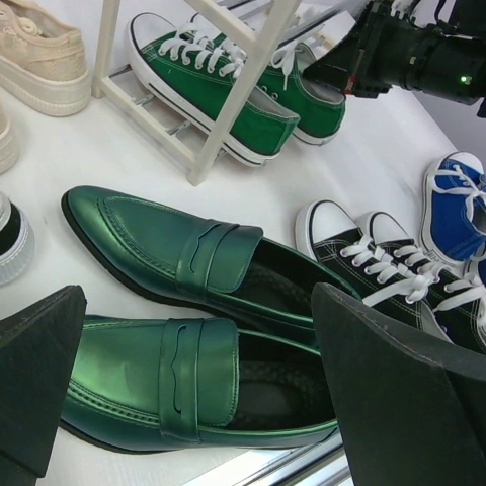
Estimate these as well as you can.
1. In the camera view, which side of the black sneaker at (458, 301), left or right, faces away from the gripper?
right
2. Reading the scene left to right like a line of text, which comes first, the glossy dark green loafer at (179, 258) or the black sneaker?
the glossy dark green loafer
